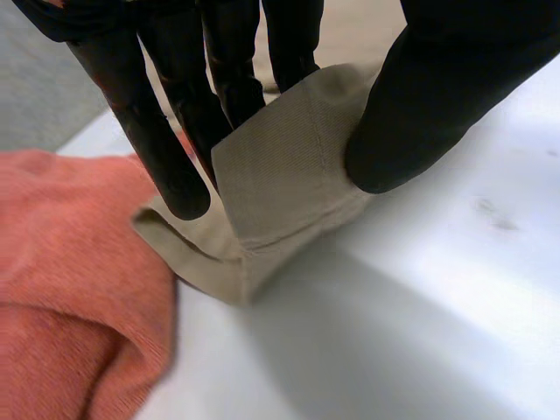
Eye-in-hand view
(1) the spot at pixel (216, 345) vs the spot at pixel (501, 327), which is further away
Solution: the spot at pixel (216, 345)
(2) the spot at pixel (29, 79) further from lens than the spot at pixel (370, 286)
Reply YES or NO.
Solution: YES
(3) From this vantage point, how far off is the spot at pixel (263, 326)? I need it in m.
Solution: approximately 0.200 m
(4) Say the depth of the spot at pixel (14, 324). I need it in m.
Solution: approximately 0.188 m
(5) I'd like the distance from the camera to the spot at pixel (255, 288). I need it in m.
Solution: approximately 0.210 m
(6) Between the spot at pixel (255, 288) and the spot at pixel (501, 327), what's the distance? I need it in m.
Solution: approximately 0.129 m
